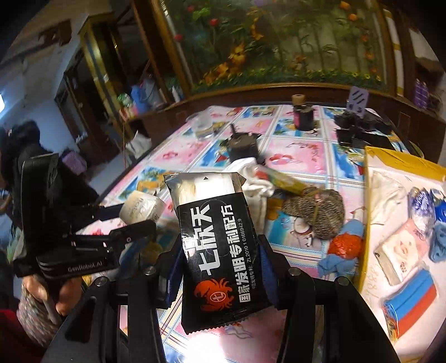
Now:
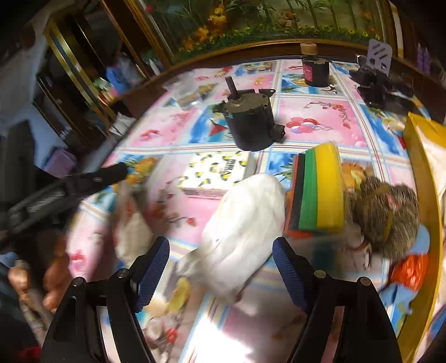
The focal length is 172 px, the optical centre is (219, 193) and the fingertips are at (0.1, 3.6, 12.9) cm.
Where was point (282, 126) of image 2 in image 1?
[263, 159]
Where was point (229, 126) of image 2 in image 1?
[229, 156]
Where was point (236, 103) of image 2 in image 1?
[235, 141]
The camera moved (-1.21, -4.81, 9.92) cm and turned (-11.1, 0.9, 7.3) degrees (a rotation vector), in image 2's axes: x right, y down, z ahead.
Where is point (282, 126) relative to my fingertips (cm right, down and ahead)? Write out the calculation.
Match in image 1: (263, 159)
Lens distortion: too large to triangulate
Estimated depth ≈ 18.4 cm
Right of the camera ≈ 7.5 cm
Down from the camera ≈ -7.9 cm
Offset = (right, down, depth) - fingertips = (7.5, -7.9, 18.4) - (0.1, 3.6, 12.9) = (7.4, -11.5, 5.5) cm
Would closing now pinch that exact spot? no
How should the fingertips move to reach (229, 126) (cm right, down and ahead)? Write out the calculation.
Match in image 1: (229, 156)
Lens distortion: too large to triangulate
Estimated depth ≈ 19.7 cm
Right of the camera ≈ 1.1 cm
Down from the camera ≈ -8.1 cm
Offset = (right, down, depth) - fingertips = (1.1, -8.1, 19.7) - (0.1, 3.6, 12.9) = (1.0, -11.7, 6.8) cm
Would closing now pinch that exact spot? no
